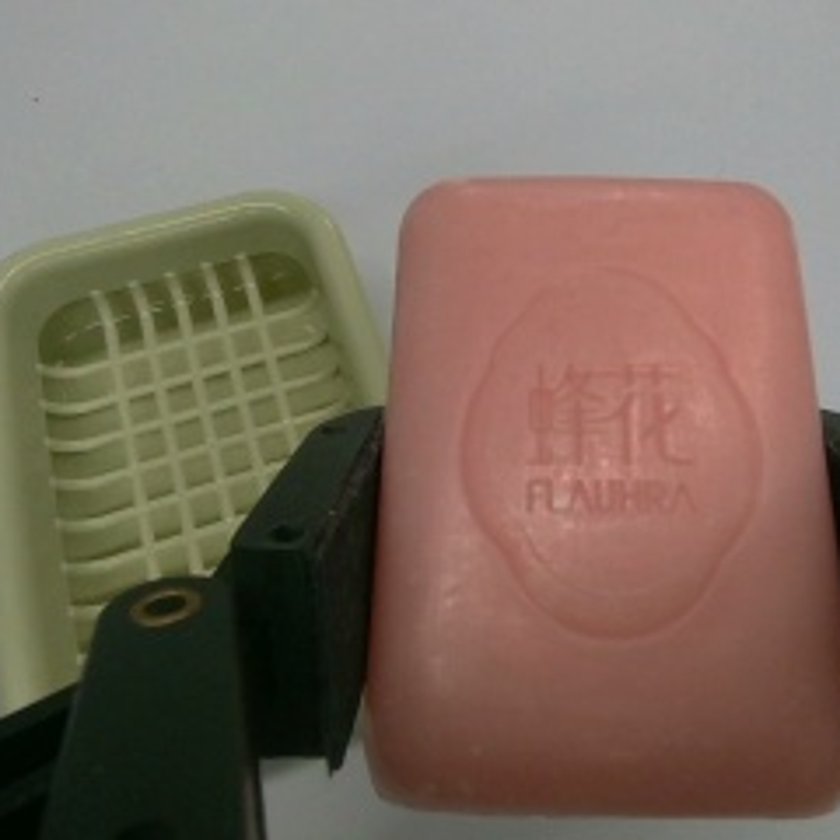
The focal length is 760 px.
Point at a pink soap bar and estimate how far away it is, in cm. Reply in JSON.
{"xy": [610, 673], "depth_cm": 7.6}
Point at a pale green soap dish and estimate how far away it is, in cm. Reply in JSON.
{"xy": [173, 341], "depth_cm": 18.3}
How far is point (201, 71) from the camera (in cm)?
24.0
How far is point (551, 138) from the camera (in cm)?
23.7
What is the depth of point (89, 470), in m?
0.17
